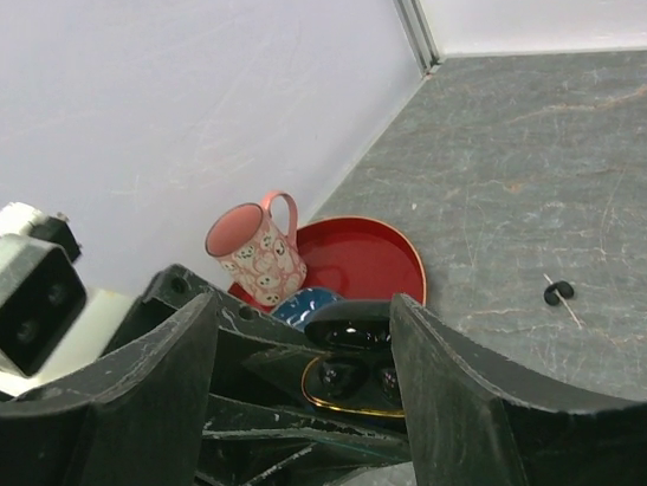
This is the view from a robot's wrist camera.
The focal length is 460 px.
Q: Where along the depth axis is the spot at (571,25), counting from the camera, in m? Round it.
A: Around 0.67 m.
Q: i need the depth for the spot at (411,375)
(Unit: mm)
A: Around 122 mm.
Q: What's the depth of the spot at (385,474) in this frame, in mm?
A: Around 422 mm.
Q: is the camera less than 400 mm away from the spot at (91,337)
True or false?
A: True.
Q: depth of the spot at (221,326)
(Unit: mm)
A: Around 199 mm.
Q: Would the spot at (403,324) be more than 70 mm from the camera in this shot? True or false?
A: True.
